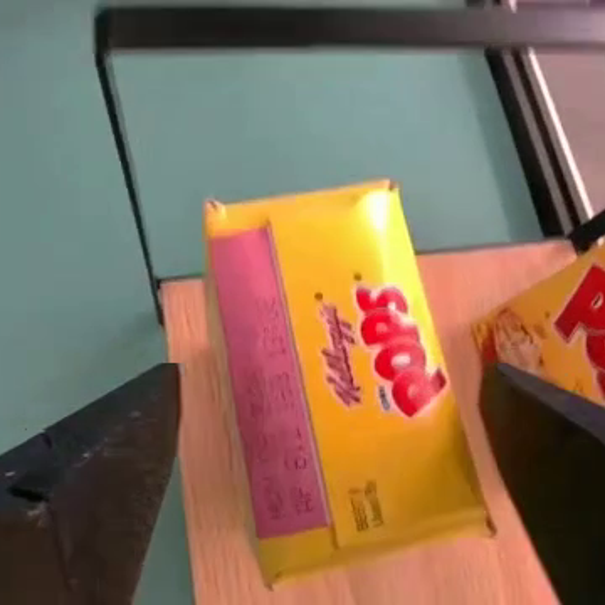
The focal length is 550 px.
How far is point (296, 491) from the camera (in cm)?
9.2
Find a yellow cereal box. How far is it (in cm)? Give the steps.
Pixel: (347, 417)
Edge pixels: (293, 196), (376, 552)
Span in pixels = sqrt((376 - 293)^2 + (552 - 196)^2) = 366 px
Physical span ≈ 6.5 cm
Distance = focal length * physical span / span in pixels = 550 * 6.5 / 366 = 9.8 cm
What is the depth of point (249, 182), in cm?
29.6
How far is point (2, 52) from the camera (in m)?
0.295
